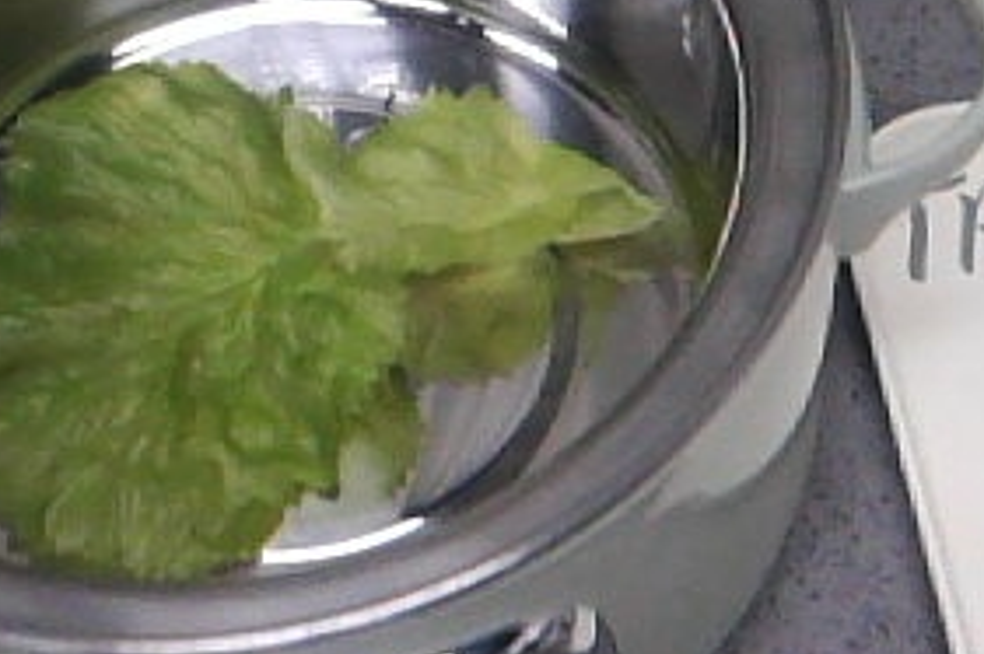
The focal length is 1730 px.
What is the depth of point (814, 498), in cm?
43.2
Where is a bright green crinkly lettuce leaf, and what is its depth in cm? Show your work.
Location: (208, 302)
Opposite edges: (58, 96), (414, 452)
Size in pixels = sqrt((414 - 58)^2 + (452 - 96)^2) = 503 px
Physical size: about 11.6 cm
Distance = focal length * physical size / size in pixels = 1730 * 11.6 / 503 = 39.9 cm
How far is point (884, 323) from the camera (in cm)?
44.3
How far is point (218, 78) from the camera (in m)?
0.402
